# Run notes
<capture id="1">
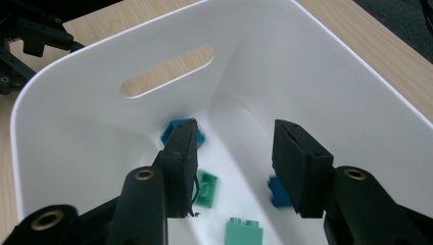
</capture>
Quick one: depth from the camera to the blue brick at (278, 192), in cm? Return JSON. {"value_cm": 22}
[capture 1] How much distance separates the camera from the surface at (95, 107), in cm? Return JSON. {"value_cm": 17}
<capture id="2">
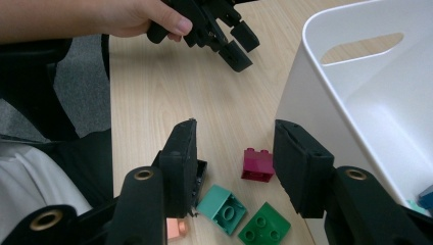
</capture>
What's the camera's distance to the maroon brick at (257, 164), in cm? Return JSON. {"value_cm": 22}
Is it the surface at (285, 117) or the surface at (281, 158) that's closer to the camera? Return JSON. {"value": "surface at (281, 158)"}
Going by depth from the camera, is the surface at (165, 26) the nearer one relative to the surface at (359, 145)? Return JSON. {"value": false}
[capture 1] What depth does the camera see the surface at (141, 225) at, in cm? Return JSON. {"value_cm": 5}
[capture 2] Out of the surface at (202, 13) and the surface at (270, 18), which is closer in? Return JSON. {"value": "surface at (202, 13)"}
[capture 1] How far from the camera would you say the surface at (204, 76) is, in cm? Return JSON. {"value_cm": 21}
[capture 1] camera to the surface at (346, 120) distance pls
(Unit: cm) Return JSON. {"value_cm": 15}
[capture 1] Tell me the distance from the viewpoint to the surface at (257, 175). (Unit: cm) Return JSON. {"value_cm": 24}
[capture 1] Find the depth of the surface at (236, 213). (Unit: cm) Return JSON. {"value_cm": 22}
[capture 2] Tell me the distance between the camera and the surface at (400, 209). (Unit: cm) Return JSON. {"value_cm": 5}
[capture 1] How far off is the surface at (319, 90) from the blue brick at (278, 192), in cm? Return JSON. {"value_cm": 11}
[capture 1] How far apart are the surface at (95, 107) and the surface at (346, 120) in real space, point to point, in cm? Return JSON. {"value_cm": 18}
